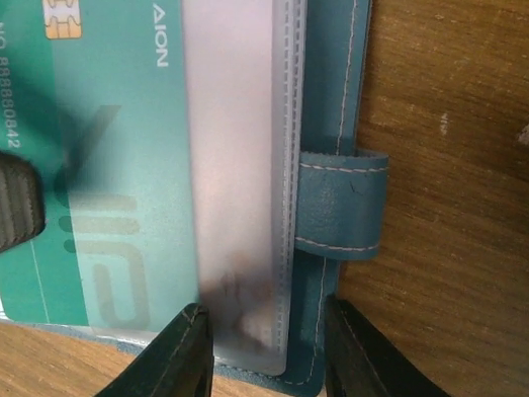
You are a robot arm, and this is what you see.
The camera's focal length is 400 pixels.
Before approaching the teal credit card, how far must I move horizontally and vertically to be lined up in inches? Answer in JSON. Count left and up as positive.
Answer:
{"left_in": 1.7, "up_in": 2.4}
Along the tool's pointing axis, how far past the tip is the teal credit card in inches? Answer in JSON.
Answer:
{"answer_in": 0.6}
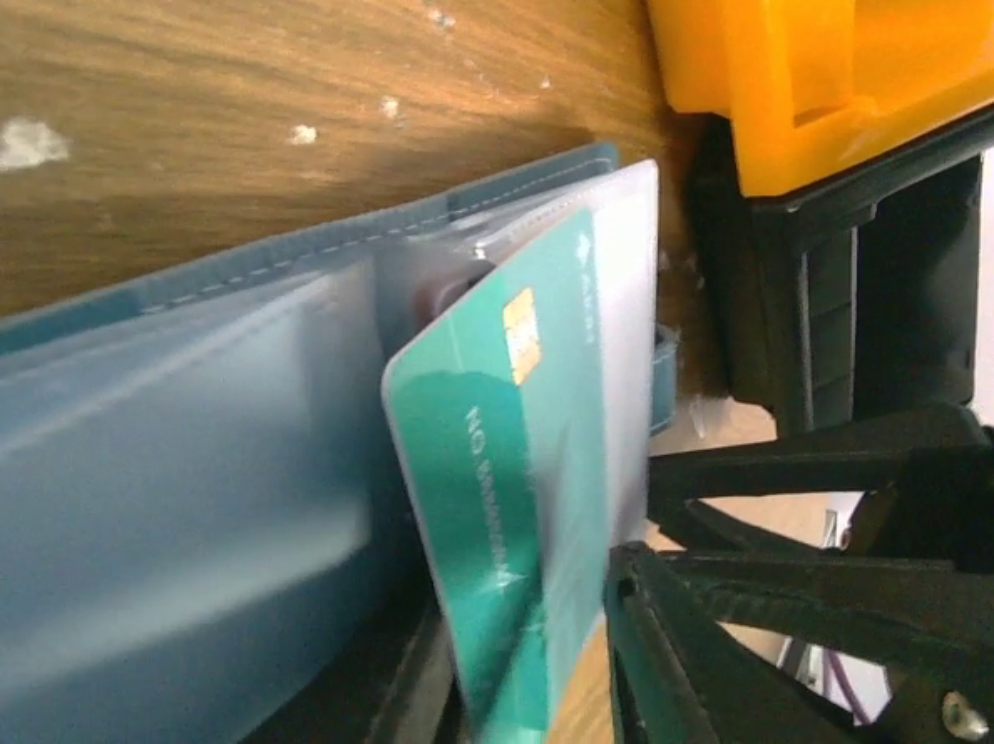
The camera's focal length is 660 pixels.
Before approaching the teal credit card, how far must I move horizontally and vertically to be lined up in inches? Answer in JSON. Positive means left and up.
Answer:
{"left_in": 0.2, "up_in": 1.3}
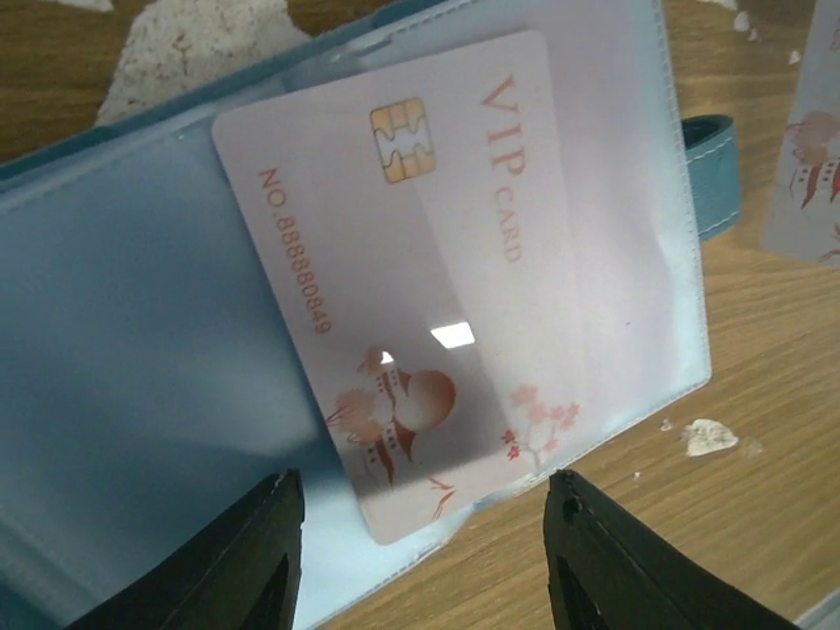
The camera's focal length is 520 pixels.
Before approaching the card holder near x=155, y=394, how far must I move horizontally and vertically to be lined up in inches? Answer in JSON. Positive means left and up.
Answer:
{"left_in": 1.6, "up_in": 1.1}
